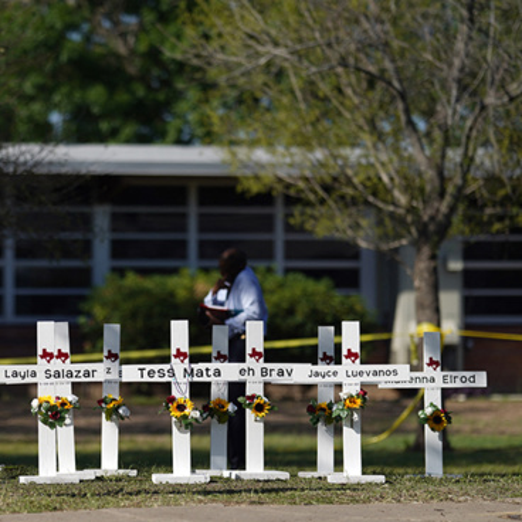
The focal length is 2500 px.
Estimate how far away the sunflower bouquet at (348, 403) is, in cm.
1832.8
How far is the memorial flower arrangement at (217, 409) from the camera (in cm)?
1820.3
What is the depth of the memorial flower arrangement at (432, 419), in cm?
1860.9
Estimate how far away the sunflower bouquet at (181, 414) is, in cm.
1801.6
